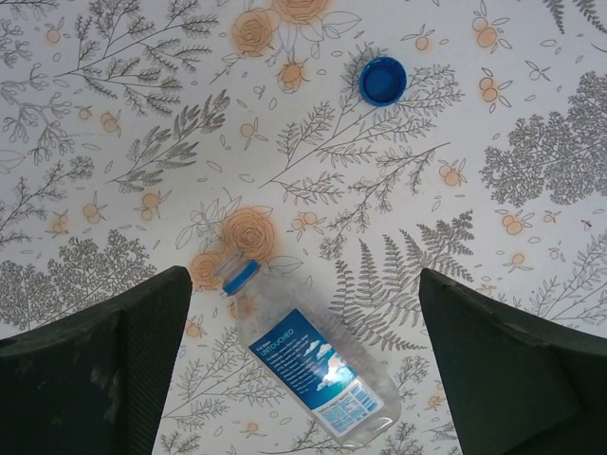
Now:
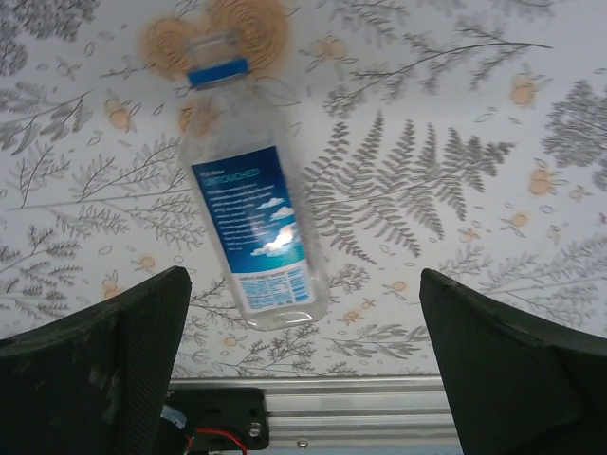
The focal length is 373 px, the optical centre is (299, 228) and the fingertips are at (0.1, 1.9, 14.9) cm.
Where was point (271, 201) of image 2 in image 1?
[311, 345]
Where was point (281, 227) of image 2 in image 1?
[328, 361]
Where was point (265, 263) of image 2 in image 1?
[329, 392]
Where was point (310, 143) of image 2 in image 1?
[325, 284]
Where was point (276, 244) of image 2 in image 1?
[331, 374]
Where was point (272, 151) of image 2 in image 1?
[295, 312]
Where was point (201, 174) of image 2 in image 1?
[257, 350]
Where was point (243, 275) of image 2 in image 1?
[319, 408]
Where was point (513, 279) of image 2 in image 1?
[551, 305]
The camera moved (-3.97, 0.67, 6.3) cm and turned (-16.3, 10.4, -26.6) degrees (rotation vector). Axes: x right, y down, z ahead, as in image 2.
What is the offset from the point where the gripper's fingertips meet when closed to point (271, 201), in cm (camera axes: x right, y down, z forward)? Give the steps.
In image 1: (311, 345)
Lens distortion: small
Without the rotation = (311, 345) rotated by (16.3, -10.4, 26.6) degrees = (217, 218)
Shift in x = 217 − 271 = -54 px
Pixels from centre = 217 − 299 = -82 px
Depth = (focal length × move right − pixels from centre × move ahead) ÷ shift = (373 × (-3.97) − (-82) × 6.3) ÷ (-54) = (-1480.81 − (-516.6)) ÷ (-54) = -964.21 ÷ (-54) = 17.9 cm
Right of the camera = (x − centre x) × depth ÷ focal length = (271 − 299) × 17.9 ÷ 373 = -1.3 cm
Down from the camera = (y − centre y) × depth ÷ focal length = (201 − 228) × 17.9 ÷ 373 = -1.3 cm
From the fingertips = (right, down, depth) − fingertips = (-1.3, -1.3, 17.9) − (0.1, 1.9, 14.9) = (-1.4, -3.2, 3.0) cm
Between the fingers? no
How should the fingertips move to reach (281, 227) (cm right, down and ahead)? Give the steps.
In image 1: (328, 361)
Lens distortion: small
Without the rotation = (328, 361) rotated by (16.3, -10.4, 26.6) degrees = (226, 238)
Shift in x = 226 − 281 = -55 px
Pixels from centre = 226 − 299 = -73 px
Depth = (focal length × move right − pixels from centre × move ahead) ÷ shift = (373 × (-3.97) − (-73) × 6.3) ÷ (-55) = (-1480.81 − (-459.9)) ÷ (-55) = -1020.91 ÷ (-55) = 18.6 cm
Right of the camera = (x − centre x) × depth ÷ focal length = (281 − 299) × 18.6 ÷ 373 = -0.9 cm
Down from the camera = (y − centre y) × depth ÷ focal length = (227 − 228) × 18.6 ÷ 373 = 0.0 cm
From the fingertips = (right, down, depth) − fingertips = (-0.9, 0.0, 18.6) − (0.1, 1.9, 14.9) = (-1.0, -1.9, 3.7) cm
Between the fingers? no
